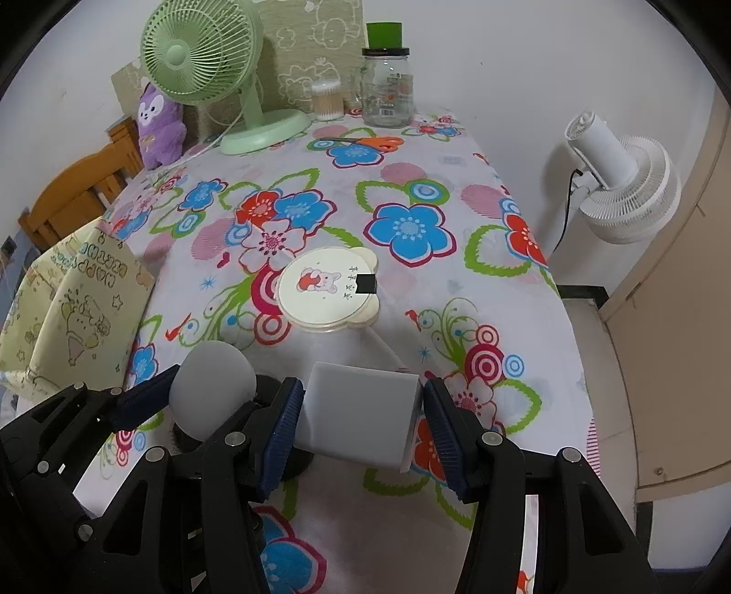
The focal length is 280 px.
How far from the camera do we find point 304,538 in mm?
119

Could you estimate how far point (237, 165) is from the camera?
0.35 meters

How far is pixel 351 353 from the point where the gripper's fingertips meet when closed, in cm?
5.3

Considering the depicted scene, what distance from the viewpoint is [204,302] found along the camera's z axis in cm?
21.2

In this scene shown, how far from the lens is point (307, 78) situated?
40.0cm

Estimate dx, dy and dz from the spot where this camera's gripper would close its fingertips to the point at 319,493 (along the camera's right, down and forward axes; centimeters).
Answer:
(-2.6, 6.5, 0.5)

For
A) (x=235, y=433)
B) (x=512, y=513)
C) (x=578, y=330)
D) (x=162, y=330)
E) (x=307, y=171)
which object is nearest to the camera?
(x=512, y=513)

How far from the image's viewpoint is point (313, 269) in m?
0.21

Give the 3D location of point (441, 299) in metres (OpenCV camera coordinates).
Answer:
(0.056, -0.010, 0.199)

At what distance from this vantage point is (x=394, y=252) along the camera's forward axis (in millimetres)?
225

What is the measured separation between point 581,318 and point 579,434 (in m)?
1.16

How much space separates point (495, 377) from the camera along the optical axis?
0.538ft

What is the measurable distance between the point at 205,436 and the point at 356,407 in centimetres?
8.1

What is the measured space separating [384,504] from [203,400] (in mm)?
111

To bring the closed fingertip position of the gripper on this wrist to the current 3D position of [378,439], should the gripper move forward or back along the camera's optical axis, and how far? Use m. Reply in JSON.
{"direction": "back", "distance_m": 0.036}

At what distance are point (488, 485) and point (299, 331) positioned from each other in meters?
0.16

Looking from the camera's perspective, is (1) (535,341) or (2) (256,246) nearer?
(1) (535,341)

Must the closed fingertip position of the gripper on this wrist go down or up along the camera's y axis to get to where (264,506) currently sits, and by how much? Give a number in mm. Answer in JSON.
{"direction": "down", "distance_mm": 77}

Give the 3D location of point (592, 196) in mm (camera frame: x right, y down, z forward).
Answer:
(482, -246, 405)

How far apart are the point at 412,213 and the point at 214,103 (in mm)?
535

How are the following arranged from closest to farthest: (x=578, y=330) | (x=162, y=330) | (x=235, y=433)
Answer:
(x=235, y=433) → (x=162, y=330) → (x=578, y=330)

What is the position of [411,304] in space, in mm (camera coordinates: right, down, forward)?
(34, -6, 197)

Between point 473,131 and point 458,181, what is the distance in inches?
13.54

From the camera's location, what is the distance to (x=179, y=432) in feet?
0.50

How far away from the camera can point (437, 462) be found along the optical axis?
0.457 ft

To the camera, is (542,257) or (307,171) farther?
(307,171)

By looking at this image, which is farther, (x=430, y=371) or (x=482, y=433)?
(x=430, y=371)
